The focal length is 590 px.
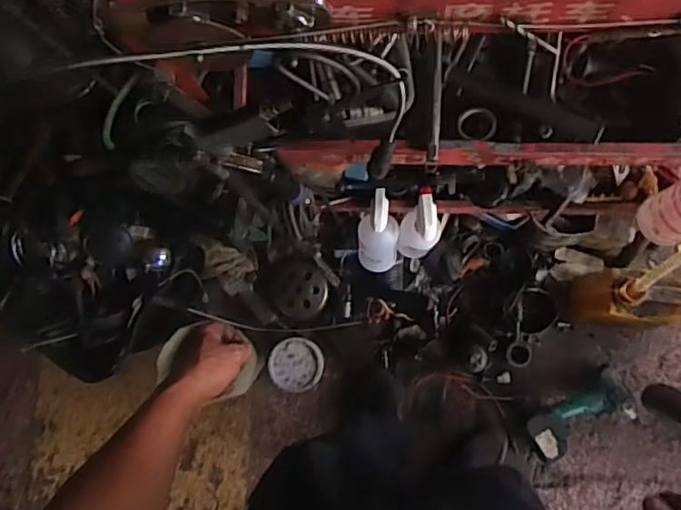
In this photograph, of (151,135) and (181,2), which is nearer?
(181,2)

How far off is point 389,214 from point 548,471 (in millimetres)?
709

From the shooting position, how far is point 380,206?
96.7 cm

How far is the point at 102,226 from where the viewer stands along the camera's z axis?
3.962 ft

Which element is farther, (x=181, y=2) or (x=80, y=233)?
(x=80, y=233)

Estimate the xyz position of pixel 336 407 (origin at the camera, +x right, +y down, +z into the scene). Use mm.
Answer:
(-9, 351, 1350)

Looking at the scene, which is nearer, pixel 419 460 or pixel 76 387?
pixel 419 460

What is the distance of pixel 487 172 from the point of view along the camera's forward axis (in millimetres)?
945

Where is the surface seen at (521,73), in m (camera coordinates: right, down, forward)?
(0.214, -0.214, 0.696)

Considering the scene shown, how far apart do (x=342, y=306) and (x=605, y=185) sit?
620 mm

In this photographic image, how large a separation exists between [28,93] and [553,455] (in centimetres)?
129.6

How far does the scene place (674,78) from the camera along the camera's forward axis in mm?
665

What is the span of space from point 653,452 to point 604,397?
0.549 feet

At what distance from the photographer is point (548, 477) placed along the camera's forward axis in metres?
1.288

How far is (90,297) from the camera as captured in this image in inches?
48.16

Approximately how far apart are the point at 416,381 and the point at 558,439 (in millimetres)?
319

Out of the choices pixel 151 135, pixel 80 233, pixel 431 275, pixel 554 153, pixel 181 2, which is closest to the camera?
pixel 181 2

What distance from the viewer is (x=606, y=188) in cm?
93.3

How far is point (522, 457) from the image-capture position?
1.284 m

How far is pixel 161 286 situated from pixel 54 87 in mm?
434

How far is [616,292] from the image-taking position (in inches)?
42.06

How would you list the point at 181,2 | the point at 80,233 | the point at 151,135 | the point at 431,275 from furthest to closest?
the point at 431,275, the point at 80,233, the point at 151,135, the point at 181,2

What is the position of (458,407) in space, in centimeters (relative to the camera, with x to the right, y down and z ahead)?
(26.2, 34.1, 131.0)
